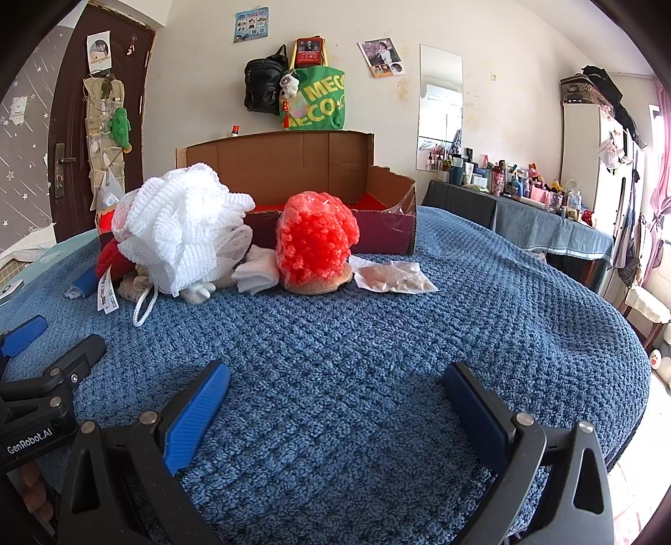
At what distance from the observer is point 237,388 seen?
0.097 m

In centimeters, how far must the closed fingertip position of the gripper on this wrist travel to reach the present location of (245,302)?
7.3

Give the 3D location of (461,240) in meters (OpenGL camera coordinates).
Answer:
(0.162, 0.065, -0.302)

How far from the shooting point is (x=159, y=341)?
0.118 m

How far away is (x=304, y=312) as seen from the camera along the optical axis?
151 mm

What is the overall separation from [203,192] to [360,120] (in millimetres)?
1400

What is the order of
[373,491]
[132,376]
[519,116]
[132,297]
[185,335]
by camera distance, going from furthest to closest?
1. [519,116]
2. [132,297]
3. [185,335]
4. [132,376]
5. [373,491]

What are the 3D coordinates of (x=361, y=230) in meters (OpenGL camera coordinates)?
(0.022, 0.053, -0.220)

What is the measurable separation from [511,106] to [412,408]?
2.047 m

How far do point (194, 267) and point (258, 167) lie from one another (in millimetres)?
353

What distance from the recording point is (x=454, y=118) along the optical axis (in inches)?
46.91

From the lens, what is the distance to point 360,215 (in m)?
0.209

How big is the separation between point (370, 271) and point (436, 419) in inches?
4.86

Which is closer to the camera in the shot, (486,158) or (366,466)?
(366,466)

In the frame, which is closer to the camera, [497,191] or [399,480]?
[399,480]

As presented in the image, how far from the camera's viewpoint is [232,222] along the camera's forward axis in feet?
0.515

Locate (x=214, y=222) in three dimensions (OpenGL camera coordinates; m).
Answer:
(-0.076, 0.043, -0.144)

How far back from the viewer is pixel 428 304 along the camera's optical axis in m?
0.160

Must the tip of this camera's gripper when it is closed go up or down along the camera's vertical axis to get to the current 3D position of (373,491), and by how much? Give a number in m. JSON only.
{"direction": "down", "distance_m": 0.025}

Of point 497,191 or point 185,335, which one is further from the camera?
point 497,191

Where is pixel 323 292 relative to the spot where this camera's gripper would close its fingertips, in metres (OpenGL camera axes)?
(-0.010, 0.036, -0.040)

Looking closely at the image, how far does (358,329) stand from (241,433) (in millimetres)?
82

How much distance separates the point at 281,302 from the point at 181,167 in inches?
16.44

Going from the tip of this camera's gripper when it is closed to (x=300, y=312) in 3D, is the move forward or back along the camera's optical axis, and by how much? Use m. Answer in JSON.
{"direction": "forward", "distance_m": 0.021}

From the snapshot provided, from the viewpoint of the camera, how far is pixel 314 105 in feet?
3.358

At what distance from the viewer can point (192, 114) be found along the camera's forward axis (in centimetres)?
107.9

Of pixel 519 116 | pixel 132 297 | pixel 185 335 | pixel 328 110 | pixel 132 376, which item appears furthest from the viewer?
pixel 519 116
